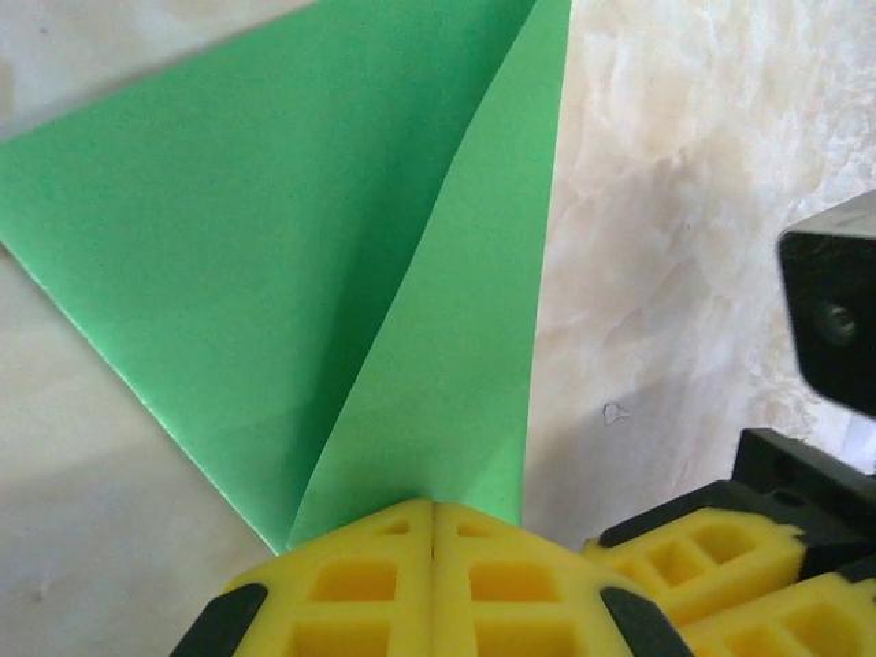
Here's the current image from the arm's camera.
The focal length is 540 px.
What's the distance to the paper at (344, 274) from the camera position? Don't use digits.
Eight centimetres
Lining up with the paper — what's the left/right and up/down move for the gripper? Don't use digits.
Left by one centimetre, up by five centimetres
